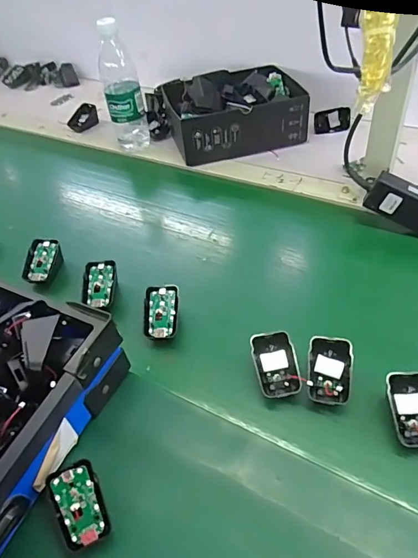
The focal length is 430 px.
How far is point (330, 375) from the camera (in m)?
0.454
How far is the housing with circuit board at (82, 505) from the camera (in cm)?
38.8
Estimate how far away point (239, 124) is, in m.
0.790
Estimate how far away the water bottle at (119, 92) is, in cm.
80.2
